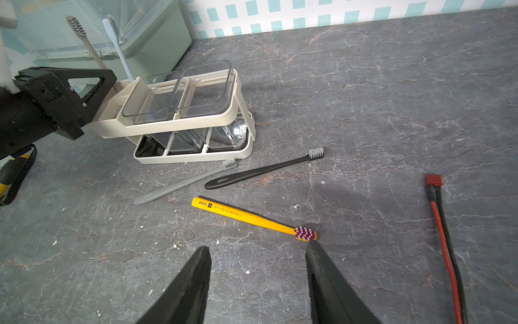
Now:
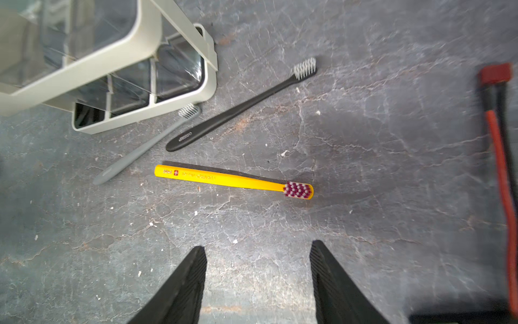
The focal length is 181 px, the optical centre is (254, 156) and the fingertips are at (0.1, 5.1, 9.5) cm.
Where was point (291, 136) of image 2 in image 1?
[302, 195]
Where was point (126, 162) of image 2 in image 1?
[167, 191]
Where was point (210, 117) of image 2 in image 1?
[243, 170]
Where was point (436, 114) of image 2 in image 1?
[401, 198]
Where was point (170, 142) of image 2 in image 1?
[208, 182]
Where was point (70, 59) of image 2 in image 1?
[178, 116]
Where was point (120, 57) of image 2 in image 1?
[208, 122]
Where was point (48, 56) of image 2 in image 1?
[162, 113]
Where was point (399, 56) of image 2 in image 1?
[376, 158]
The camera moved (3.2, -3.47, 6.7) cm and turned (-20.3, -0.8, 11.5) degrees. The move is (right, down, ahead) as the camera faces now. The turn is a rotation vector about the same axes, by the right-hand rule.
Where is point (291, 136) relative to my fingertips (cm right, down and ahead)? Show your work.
Same point in image 1: (302, 195)
Lens distortion: small, but non-square pixels can throw off triangulation
Depth by eye ≈ 17.7 cm
Right of the camera ≈ 3.6 cm
Down from the camera ≈ -1.8 cm
Offset = (right, down, depth) - fingertips = (3.6, -1.8, 17.7) - (0.1, 5.1, 9.5) = (3.5, -6.9, 8.2) cm
Between the fingers? no
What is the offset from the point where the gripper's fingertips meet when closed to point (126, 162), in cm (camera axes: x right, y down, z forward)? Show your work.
Same point in image 1: (167, 191)
Lens distortion: small
Without the rotation = (167, 191) rotated by (20.3, 0.8, -11.5) degrees = (174, 143)
Disparity in x = 174 - 126 = 48 px
Pixels from centre = 174 - 254 = -80 px
Depth = (focal length * move right - pixels from centre * move ahead) / disparity = (181 * 3.2 - (-80) * 6.7) / 48 = (579.2 - (-536)) / 48 = 1115.2 / 48 = 23.2 cm
Right of the camera = (x - centre x) * depth / focal length = (126 - 254) * 23.2 / 181 = -16.4 cm
Down from the camera = (y - centre y) * depth / focal length = (162 - 156) * 23.2 / 181 = 0.8 cm
Offset = (right, down, depth) - fingertips = (-16.4, 0.8, 23.2) - (0.1, 5.1, 9.5) = (-16.5, -4.3, 13.7) cm
Between the fingers? no
